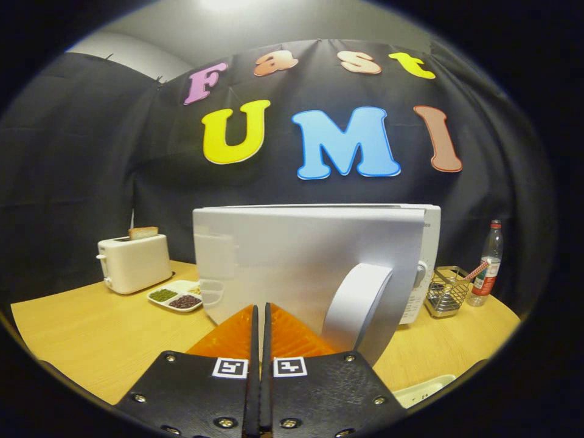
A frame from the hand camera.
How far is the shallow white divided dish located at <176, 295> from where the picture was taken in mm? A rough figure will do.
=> 390 mm
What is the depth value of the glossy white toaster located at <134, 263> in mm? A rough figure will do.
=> 396 mm
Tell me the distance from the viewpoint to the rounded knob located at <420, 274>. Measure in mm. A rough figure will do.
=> 232 mm
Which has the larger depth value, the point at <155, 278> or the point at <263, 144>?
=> The point at <263, 144>
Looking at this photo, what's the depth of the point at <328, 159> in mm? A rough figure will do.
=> 607 mm
